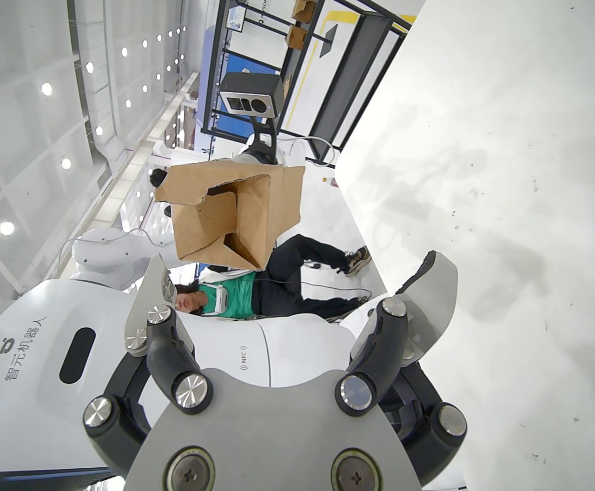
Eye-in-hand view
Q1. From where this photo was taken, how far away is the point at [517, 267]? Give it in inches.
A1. 9 inches

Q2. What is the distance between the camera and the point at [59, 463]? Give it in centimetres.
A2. 21 centimetres

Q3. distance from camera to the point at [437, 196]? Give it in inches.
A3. 13 inches

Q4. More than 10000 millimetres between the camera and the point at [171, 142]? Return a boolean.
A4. False

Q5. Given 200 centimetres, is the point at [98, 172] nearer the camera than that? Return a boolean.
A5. False

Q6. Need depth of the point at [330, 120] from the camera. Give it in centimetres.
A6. 131 centimetres

